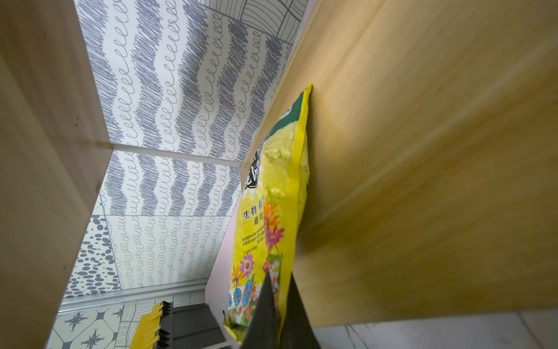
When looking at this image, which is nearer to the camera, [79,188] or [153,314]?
[79,188]

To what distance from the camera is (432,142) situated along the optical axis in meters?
0.077

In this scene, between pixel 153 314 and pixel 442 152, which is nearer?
pixel 442 152

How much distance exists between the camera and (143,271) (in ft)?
1.989

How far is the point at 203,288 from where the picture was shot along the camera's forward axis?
29.35 inches

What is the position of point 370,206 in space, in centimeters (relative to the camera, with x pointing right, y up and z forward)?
(4.8, -1.7, 9.9)

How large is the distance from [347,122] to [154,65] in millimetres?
290

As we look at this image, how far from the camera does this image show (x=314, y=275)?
0.135m

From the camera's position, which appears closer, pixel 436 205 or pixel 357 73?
pixel 436 205

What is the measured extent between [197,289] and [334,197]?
2.663 feet

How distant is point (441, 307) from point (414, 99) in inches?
3.03

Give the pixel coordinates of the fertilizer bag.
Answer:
(273, 187)

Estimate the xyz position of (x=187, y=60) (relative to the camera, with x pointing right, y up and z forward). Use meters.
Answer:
(-0.129, 0.149, 0.283)

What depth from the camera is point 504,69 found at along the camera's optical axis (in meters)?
0.061

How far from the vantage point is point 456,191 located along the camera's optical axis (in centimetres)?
6.9

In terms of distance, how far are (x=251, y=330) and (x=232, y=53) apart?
1.044ft

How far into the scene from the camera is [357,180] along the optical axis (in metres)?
0.109

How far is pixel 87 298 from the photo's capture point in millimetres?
606
